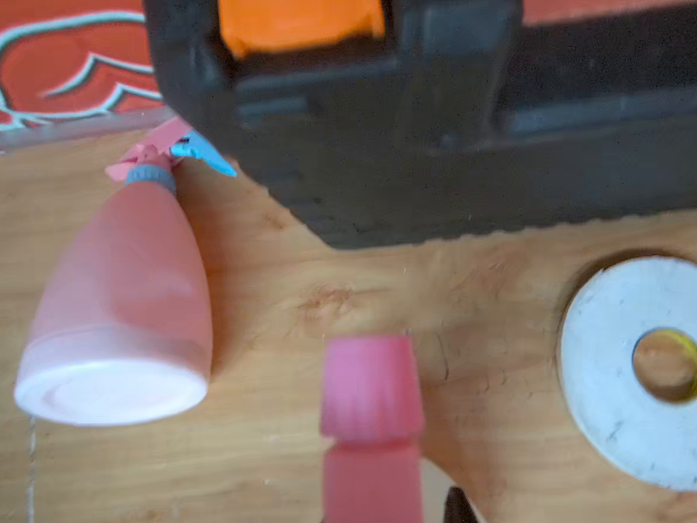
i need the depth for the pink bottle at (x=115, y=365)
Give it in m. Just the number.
0.181
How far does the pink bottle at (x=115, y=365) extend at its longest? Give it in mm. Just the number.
173
